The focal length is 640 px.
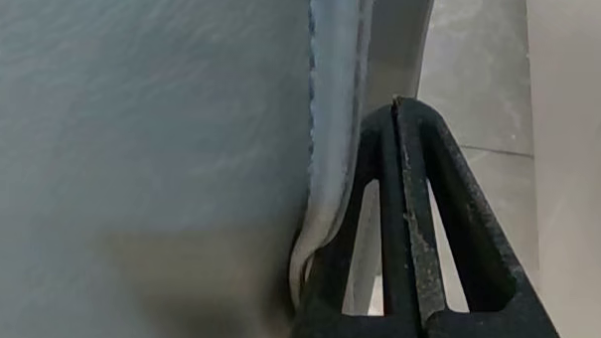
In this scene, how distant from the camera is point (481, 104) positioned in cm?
109.6

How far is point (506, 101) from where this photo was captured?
1098 millimetres

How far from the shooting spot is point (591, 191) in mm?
673

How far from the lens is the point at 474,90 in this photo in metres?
1.117

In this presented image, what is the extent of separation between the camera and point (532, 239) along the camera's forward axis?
888 mm

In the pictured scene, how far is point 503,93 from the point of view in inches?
43.75

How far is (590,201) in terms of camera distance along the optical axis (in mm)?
668

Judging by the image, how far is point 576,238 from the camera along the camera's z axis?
0.701 metres

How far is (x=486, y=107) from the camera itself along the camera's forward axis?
3.571ft
